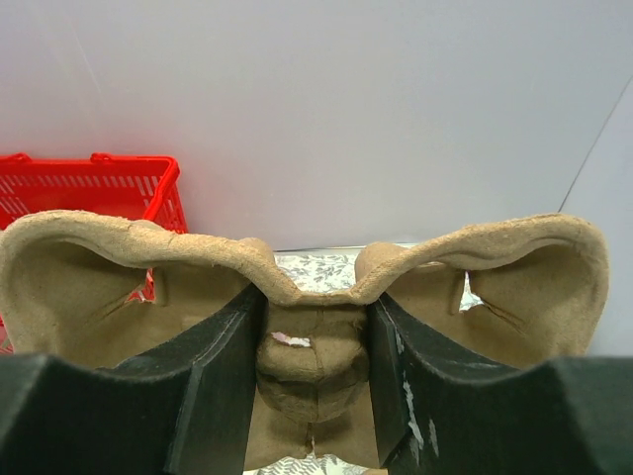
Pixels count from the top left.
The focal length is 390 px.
Tell me the distance between the camera and the spot at pixel (115, 293). Reply in plain English. The camera is 14 cm from the spot at pixel (115, 293).
Estimate the real-world distance between the spot at pixel (403, 97) and the spot at pixel (475, 162). Reply in plain English. Around 18 cm.
Is the spot at pixel (196, 373) located more distant from the camera compared to the spot at pixel (403, 97)? Write 1 for yes and 0 for no. 0
Out of the spot at pixel (36, 43) and the spot at pixel (358, 231), which one is the farther away? Reply in plain English. Farther: the spot at pixel (358, 231)
Tell which is farther away: the spot at pixel (475, 162) or the spot at pixel (348, 263). Reply in plain English. The more distant is the spot at pixel (348, 263).
